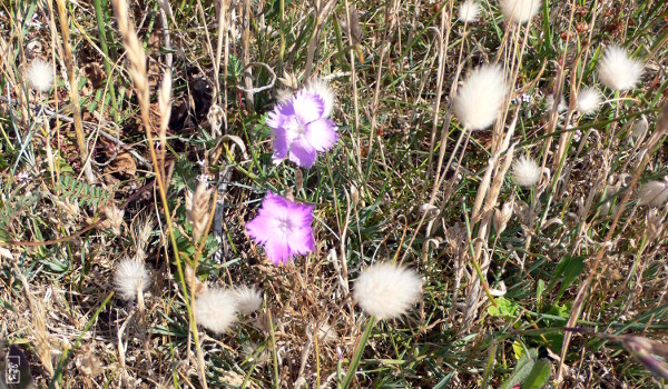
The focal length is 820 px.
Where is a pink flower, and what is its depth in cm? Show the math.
Position in the image: (303, 127)
Edges: (280, 162), (320, 90)
Size in the image = √((320 − 280)² + (162 − 90)²) = 82 px
Real size ≈ 3.1 cm
Depth = focal length × real size / size in the image = 820 × 3.1 / 82 = 31.0 cm
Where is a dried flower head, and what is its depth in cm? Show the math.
Position in the image: (386, 290)
Edges: (353, 293), (421, 286)
Size in the image = √((421 − 353)² + (293 − 286)²) = 68 px
Real size ≈ 2.1 cm
Depth = focal length × real size / size in the image = 820 × 2.1 / 68 = 25.3 cm
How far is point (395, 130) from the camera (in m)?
0.39
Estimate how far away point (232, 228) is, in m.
0.35
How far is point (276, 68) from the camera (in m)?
0.37
